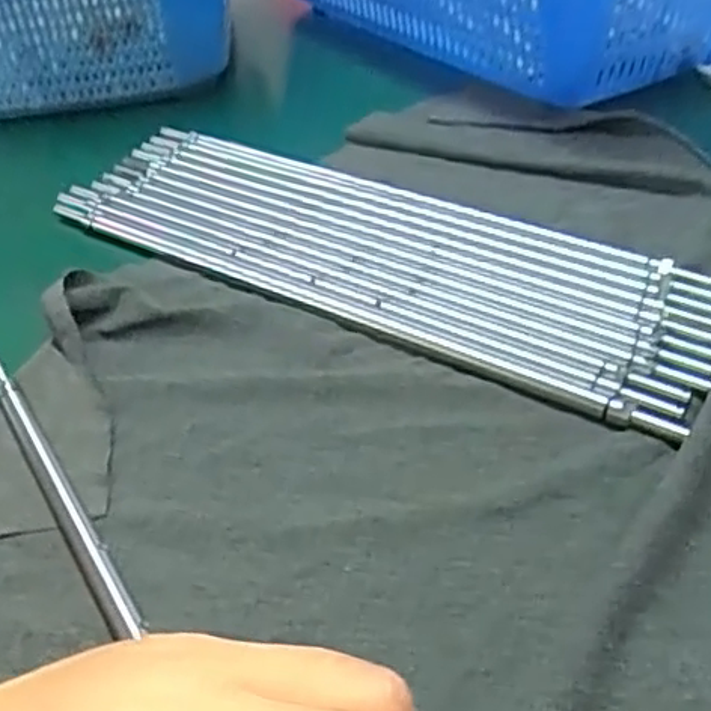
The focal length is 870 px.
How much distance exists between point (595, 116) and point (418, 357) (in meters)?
0.198

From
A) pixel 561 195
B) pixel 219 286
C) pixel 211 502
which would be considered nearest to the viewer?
pixel 211 502

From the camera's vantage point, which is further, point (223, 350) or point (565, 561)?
point (223, 350)

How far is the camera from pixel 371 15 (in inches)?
20.85

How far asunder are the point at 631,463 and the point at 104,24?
13.53 inches

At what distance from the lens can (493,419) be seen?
0.877 ft

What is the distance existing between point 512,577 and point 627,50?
0.316 metres

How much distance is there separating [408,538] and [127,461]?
0.090 metres

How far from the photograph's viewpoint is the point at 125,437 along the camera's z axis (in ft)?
0.883

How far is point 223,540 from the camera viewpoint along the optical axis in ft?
0.766

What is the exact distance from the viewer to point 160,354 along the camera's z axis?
0.303 metres

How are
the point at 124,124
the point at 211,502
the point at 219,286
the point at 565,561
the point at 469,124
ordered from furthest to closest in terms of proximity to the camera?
the point at 124,124, the point at 469,124, the point at 219,286, the point at 211,502, the point at 565,561

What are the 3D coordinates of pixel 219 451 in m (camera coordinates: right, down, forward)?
(-0.042, 0.030, 0.263)

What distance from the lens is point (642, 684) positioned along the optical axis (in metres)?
0.193

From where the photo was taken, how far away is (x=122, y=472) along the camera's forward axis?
0.257m

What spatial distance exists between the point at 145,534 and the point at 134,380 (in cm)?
7.0

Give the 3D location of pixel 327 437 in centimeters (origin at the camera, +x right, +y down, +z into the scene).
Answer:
(-0.9, 2.6, 26.5)

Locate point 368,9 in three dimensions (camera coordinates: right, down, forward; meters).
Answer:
(0.007, -0.203, 0.528)

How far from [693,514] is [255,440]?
0.414ft

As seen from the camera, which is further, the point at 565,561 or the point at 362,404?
the point at 362,404

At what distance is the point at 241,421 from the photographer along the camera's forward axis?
0.274 metres

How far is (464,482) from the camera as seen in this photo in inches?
9.63

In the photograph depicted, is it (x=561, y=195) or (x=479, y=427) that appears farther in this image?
(x=561, y=195)
